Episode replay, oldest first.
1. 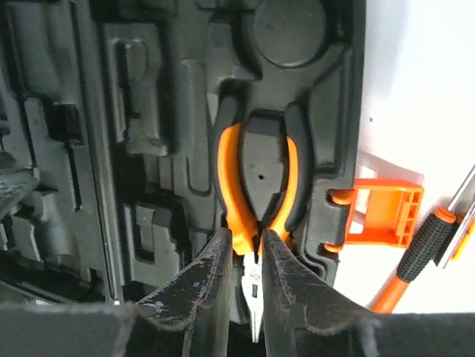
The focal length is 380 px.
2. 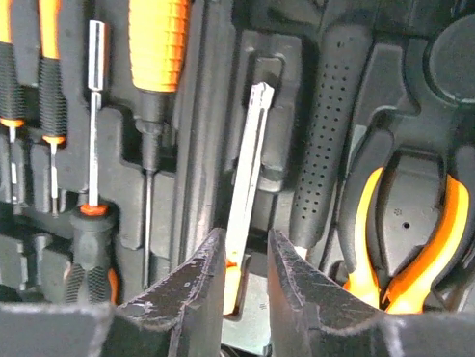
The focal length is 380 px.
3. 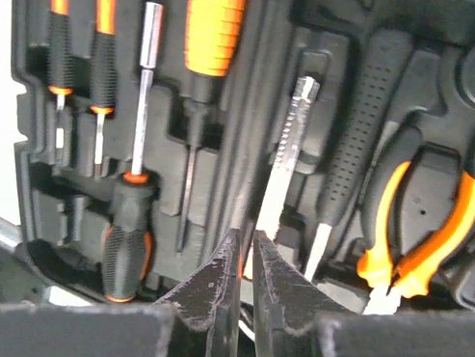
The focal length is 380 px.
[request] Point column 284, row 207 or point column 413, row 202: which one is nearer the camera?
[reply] Point column 413, row 202.
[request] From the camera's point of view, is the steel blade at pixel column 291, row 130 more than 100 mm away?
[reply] Yes.
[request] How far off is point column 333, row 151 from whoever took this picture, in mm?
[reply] 203 mm.
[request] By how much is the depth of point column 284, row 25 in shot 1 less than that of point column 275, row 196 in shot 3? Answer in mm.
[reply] 43 mm.
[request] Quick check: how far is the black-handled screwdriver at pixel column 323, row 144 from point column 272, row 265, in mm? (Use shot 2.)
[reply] 81 mm.
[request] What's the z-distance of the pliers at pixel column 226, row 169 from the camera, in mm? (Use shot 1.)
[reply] 203 mm.
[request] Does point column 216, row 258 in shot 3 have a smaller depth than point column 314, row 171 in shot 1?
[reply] Yes.
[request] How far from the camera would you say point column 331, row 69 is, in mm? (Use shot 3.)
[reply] 189 mm.
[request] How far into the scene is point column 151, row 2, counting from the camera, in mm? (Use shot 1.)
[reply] 198 mm.
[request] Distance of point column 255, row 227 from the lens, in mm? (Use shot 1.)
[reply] 216 mm.
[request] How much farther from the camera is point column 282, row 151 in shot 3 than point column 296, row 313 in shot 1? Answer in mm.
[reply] 135 mm.
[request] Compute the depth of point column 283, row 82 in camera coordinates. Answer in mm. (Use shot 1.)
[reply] 183 mm.
